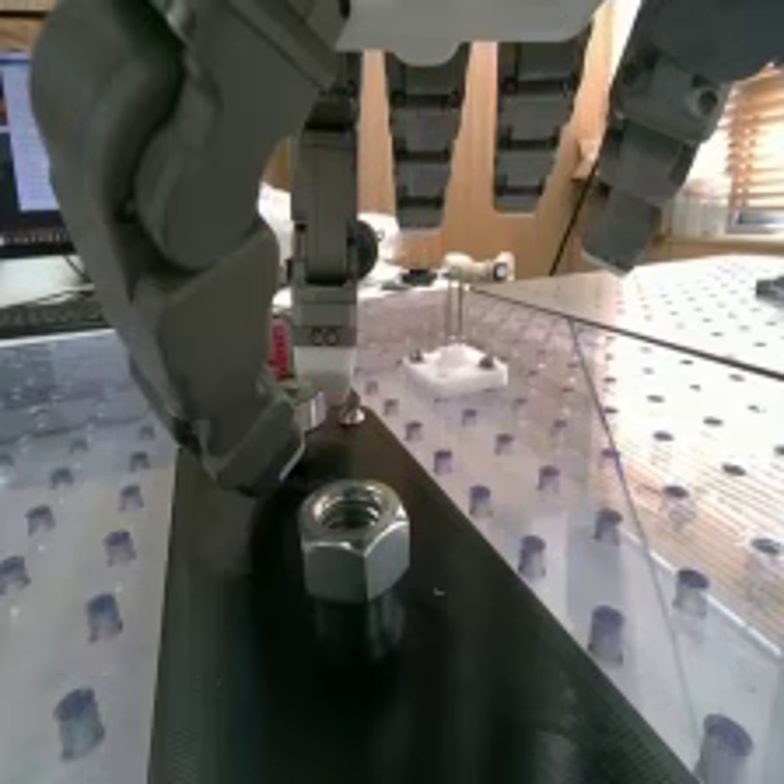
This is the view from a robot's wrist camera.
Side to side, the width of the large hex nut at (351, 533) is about 1.8 cm.
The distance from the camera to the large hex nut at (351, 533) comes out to 7.8 cm.
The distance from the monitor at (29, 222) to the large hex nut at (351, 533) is 106.5 cm.
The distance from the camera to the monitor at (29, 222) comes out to 87.1 cm.
